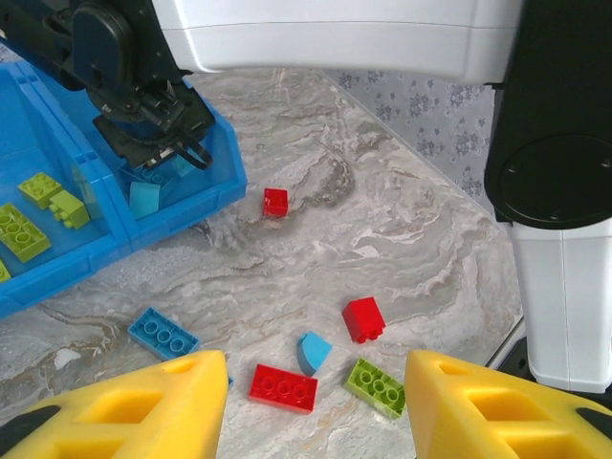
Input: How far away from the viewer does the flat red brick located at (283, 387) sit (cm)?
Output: approx. 37 cm
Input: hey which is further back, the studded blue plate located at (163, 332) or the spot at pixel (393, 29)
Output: the studded blue plate located at (163, 332)
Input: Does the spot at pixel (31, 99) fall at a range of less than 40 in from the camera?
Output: yes
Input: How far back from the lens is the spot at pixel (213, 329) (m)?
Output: approx. 0.41 m
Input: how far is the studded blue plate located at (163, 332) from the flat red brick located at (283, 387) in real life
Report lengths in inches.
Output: approx. 5 in
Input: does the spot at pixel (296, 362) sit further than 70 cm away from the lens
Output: no
